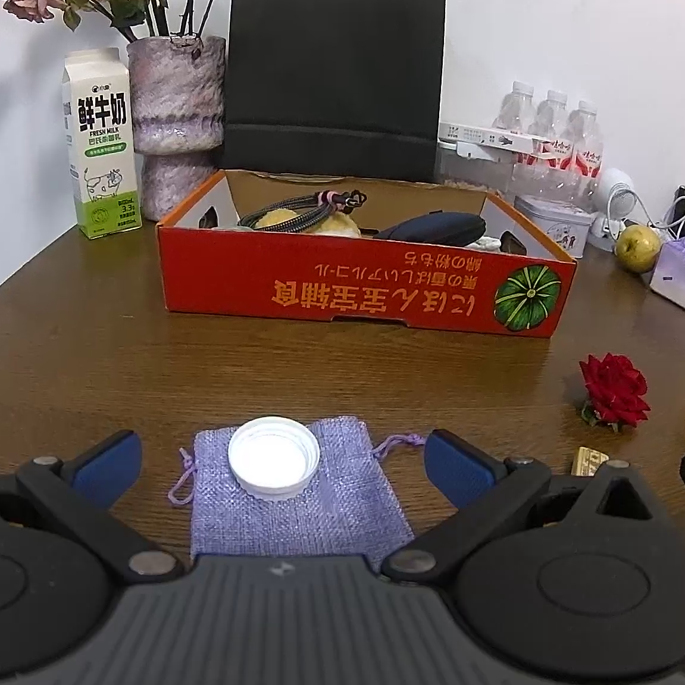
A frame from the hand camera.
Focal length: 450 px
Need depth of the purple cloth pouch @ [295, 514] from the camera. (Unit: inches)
7.3
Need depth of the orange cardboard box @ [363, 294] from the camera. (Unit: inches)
12.7
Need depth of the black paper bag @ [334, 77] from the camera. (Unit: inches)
17.9
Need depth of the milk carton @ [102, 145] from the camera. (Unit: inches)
18.0
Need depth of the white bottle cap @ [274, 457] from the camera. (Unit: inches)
7.5
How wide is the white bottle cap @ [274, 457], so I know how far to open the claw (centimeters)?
4.1
